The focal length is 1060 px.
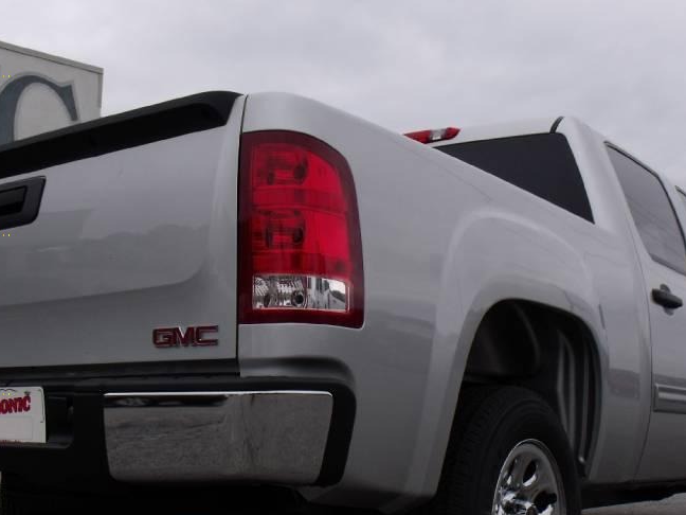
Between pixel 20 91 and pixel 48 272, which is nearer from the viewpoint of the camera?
pixel 48 272

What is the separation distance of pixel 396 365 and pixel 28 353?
978mm

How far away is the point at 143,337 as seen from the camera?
2.54 metres

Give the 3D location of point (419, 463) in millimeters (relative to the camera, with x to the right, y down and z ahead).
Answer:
(188, 506, 2606)

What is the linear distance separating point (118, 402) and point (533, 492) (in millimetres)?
1305

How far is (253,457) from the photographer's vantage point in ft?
7.50

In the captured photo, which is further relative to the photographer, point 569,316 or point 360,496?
point 569,316

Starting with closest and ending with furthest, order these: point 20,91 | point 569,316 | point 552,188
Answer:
point 569,316
point 552,188
point 20,91

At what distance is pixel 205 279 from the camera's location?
246cm

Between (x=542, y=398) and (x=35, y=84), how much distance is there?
12915 millimetres

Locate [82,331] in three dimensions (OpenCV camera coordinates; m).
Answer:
(-0.66, 0.19, 2.66)

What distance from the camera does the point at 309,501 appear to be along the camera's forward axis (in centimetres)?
253

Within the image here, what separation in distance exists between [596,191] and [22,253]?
2258mm

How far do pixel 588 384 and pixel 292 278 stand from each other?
1521mm

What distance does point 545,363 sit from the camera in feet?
11.4

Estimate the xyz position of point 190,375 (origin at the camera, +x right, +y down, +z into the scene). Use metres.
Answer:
(-0.35, 0.27, 2.44)

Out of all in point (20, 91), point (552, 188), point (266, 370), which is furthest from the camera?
point (20, 91)

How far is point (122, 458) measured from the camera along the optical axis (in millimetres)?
2408

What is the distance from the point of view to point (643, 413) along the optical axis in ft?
12.5

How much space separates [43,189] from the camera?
9.33ft

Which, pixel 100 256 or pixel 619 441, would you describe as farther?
pixel 619 441

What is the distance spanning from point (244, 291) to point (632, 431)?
192cm

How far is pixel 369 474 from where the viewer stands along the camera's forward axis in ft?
8.14
